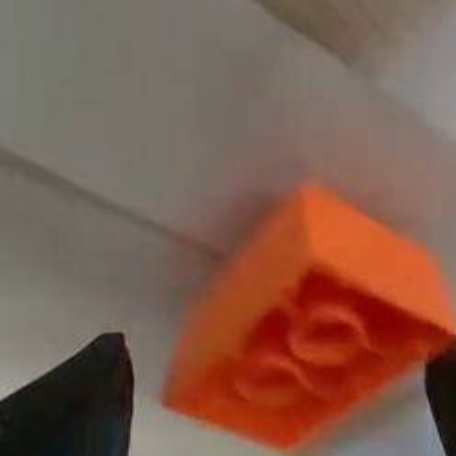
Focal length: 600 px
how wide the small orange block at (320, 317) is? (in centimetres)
Roughly 5.0 cm.
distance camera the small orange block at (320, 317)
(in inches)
Approximately 3.8 in.
